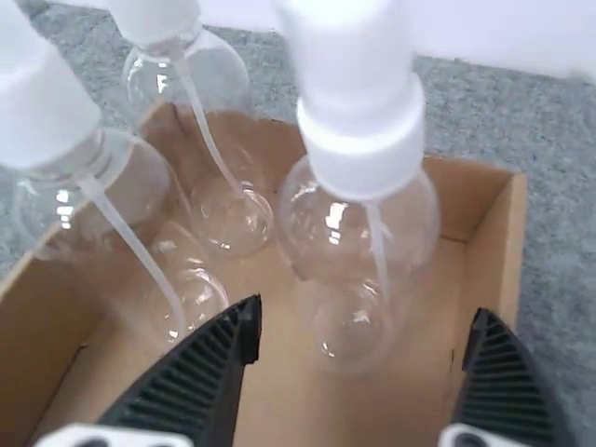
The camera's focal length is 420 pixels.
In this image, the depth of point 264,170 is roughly 9 in.
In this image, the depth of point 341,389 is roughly 7 in.
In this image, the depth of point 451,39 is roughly 11 in.
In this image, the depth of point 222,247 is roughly 8 in.
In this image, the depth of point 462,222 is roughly 8 in.
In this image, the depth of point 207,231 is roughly 9 in.
